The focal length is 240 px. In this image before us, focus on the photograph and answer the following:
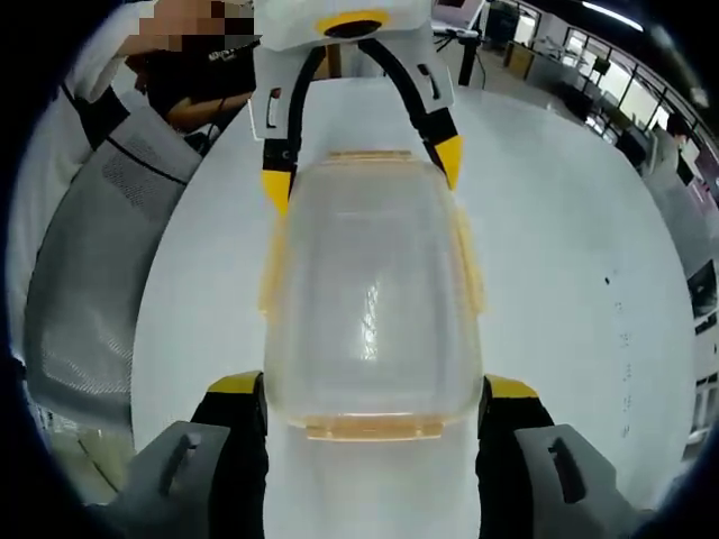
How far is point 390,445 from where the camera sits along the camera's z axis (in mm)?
143

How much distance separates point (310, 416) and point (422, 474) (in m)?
0.113

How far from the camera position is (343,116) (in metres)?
0.316

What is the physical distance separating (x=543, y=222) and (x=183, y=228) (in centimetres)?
44.7

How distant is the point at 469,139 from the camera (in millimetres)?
288

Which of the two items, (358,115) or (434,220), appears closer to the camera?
(434,220)

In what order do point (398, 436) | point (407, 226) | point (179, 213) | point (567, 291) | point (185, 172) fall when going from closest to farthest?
point (398, 436), point (407, 226), point (567, 291), point (179, 213), point (185, 172)

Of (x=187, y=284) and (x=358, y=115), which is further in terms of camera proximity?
(x=358, y=115)

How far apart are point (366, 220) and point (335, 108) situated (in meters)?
0.314

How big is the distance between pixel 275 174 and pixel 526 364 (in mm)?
247

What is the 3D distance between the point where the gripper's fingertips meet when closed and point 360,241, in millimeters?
77

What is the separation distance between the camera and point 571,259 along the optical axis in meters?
0.204

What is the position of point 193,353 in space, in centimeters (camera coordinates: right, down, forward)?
(-16.5, 7.5, 17.1)

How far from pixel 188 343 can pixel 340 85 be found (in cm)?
52.0

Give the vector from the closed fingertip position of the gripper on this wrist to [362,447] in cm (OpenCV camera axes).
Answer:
(-1.6, 7.4, 1.5)

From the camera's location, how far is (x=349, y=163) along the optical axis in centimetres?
16.4

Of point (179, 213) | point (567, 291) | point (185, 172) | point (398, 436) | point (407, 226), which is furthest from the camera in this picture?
point (185, 172)

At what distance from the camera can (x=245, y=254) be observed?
0.212m

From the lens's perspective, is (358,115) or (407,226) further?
(358,115)

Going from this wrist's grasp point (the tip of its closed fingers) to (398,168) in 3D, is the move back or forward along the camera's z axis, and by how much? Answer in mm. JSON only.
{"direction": "forward", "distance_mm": 34}

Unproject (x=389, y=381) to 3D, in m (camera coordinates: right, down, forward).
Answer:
(0.010, 0.053, 0.108)

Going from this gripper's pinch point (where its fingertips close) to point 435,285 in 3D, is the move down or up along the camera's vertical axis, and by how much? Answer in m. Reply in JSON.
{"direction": "up", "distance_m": 0.049}

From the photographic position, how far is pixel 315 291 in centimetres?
12.7

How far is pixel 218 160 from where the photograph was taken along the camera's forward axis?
0.948 ft

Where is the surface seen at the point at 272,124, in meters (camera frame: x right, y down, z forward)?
(-0.060, -0.092, 0.117)

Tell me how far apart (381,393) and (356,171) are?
0.474ft

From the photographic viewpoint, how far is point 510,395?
7.7cm
